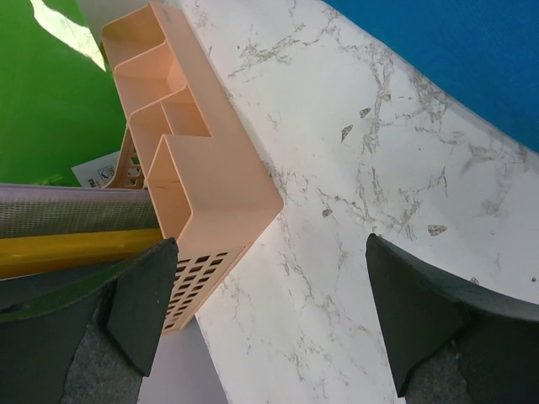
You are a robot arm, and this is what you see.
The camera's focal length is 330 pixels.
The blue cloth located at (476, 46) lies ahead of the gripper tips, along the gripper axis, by 8.6 cm.
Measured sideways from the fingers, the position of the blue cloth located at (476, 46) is 10.4 cm right.
